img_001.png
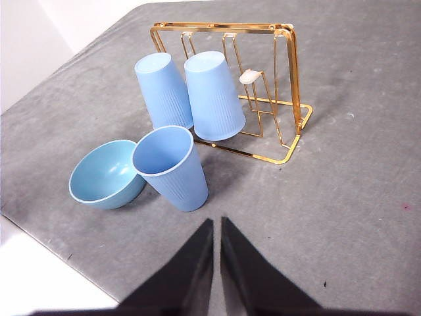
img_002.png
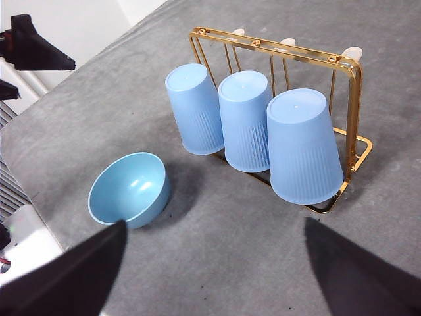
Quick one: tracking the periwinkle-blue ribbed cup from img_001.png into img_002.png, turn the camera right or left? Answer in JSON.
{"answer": "right"}
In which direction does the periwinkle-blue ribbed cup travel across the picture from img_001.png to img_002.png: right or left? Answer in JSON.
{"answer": "right"}
